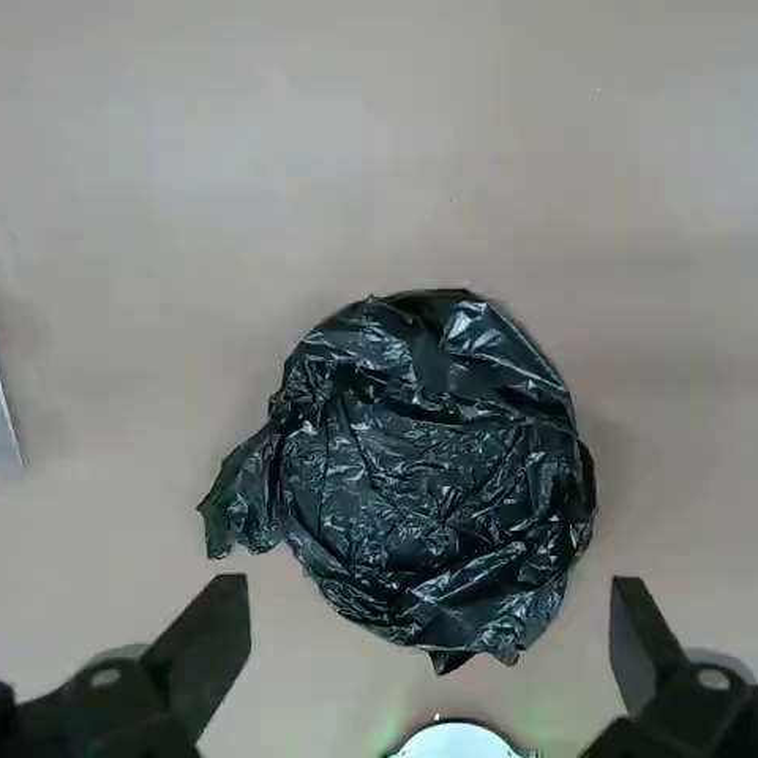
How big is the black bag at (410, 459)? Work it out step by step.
Physical span ≈ 33.2 cm
Opposite edges: (277, 392), (585, 549)
Span in pixels = √((585 − 277)² + (549 − 392)²) = 346 px
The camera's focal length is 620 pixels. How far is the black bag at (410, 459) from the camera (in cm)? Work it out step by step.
Distance = focal length × physical span ÷ span in pixels = 620 × 33.2 ÷ 346 = 59.5 cm
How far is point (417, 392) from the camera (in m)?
0.515
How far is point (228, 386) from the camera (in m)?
0.604
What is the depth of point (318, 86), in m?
0.522
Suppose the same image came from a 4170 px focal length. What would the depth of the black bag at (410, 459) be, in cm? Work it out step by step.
Distance = focal length × physical span ÷ span in pixels = 4170 × 33.2 ÷ 346 = 400.1 cm
